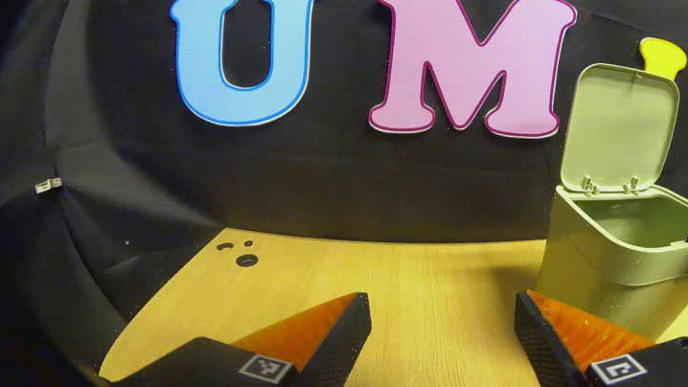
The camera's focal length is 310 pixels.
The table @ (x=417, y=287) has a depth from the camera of 54 cm.
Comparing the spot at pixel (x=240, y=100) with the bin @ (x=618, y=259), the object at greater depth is the spot at pixel (x=240, y=100).
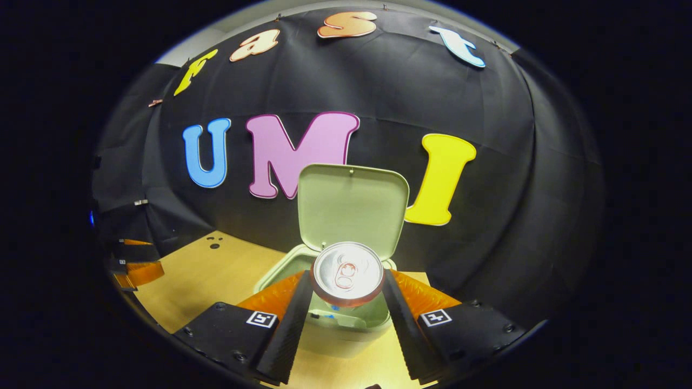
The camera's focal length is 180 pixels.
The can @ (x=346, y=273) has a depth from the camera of 12 cm.
